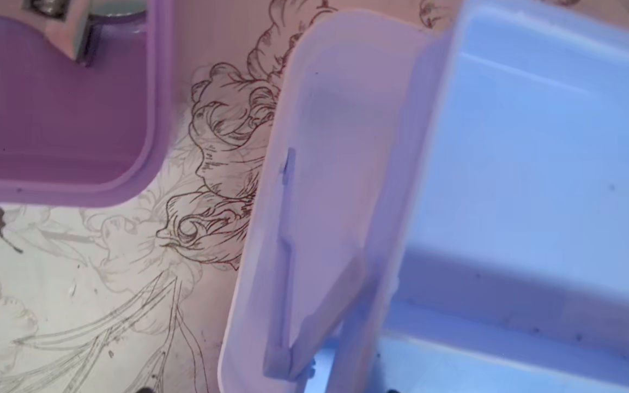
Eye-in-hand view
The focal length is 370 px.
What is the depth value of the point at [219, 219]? Somewhere near 0.19 metres.
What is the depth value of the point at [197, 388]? Somewhere near 0.20 metres.
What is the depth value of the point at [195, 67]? Somewhere near 0.18 metres.
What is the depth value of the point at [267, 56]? Somewhere near 0.19 metres.
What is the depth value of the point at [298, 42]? Somewhere near 0.18 metres.
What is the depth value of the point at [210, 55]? Somewhere near 0.18 metres.
